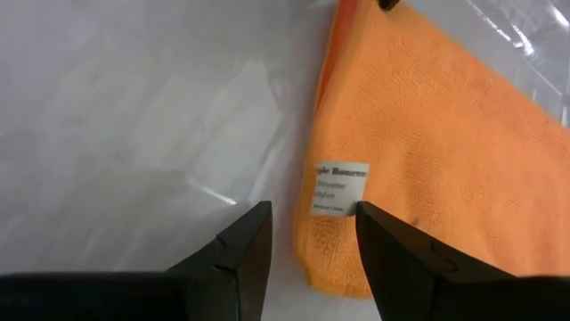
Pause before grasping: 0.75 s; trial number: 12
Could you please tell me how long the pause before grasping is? 0.75 s
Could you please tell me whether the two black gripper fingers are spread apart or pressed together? The two fingers are spread apart.
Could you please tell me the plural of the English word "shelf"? Shelves
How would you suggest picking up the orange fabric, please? Pinch a loose edge of the fabric gently and lift it slowly so it doesn't slip or snag.
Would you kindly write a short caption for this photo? A black gripper reaches toward a piece of orange fabric on a shiny grey surface.
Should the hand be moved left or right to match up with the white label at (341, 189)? Right.
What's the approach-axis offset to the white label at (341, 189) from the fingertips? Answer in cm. 0.8 centimetres.
